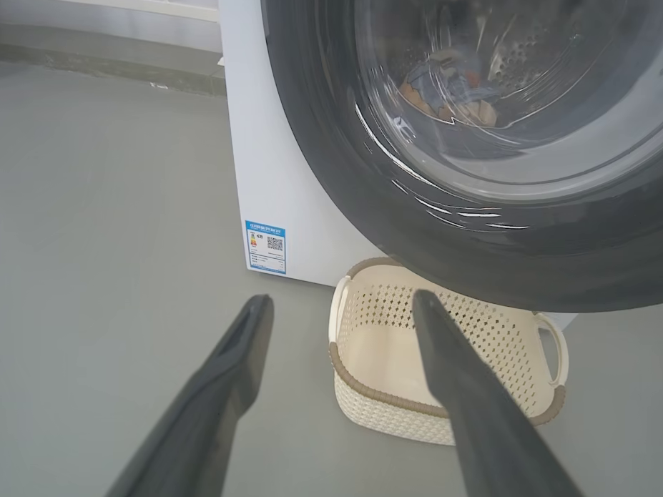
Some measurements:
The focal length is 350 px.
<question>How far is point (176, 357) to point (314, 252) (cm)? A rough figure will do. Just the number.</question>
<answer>24</answer>
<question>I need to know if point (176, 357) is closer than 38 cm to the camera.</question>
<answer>No.</answer>
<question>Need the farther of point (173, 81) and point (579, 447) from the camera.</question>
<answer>point (173, 81)</answer>
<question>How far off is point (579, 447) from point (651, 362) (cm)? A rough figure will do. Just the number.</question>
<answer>25</answer>
